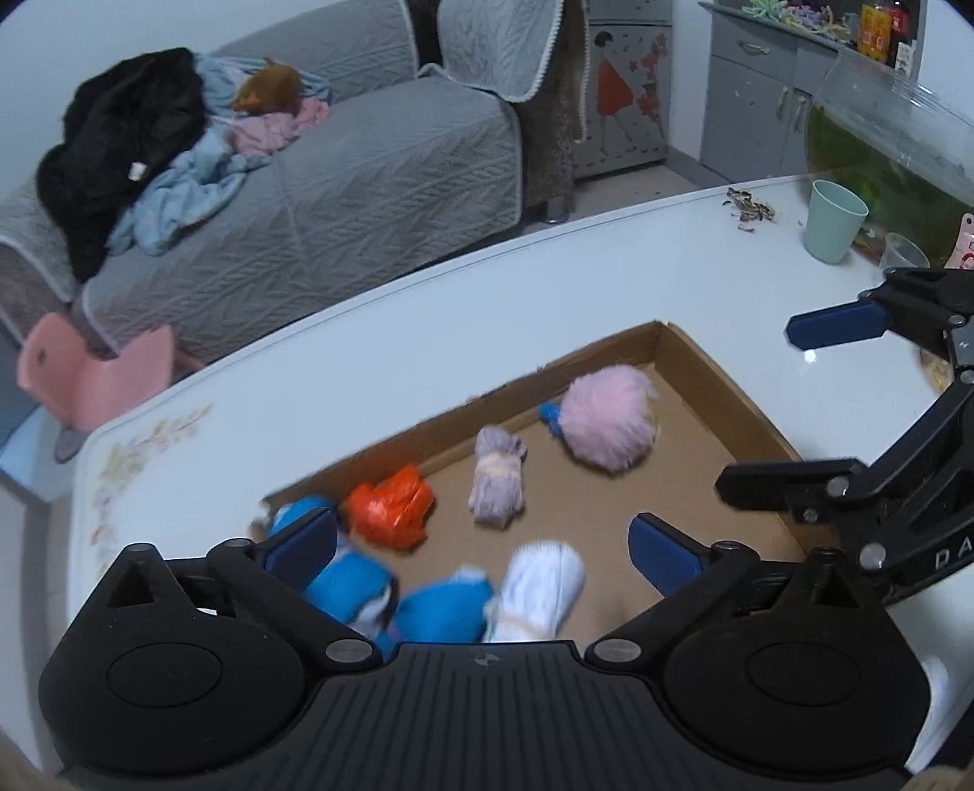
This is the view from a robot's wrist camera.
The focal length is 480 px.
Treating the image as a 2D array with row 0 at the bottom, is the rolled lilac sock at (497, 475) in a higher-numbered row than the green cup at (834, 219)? no
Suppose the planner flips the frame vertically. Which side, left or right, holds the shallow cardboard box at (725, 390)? right
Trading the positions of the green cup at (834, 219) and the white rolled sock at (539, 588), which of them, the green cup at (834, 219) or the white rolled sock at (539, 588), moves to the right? the white rolled sock
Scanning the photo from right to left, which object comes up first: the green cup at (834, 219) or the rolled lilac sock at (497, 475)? the green cup
